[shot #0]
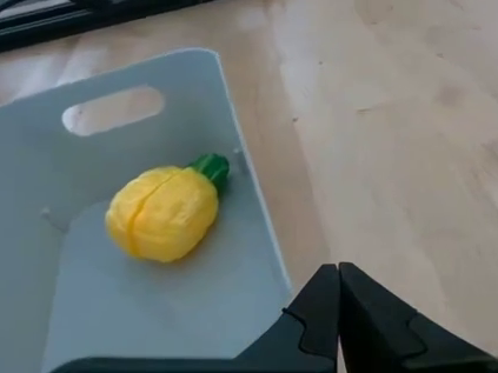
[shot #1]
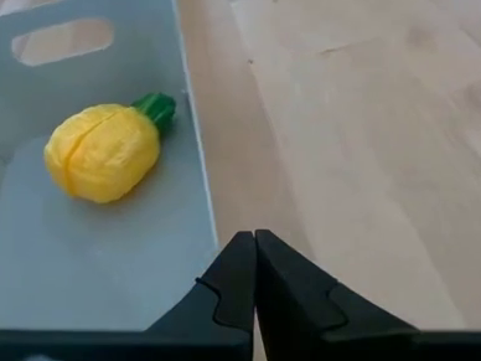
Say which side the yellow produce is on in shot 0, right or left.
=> Left.
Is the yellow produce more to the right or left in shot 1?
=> Left.
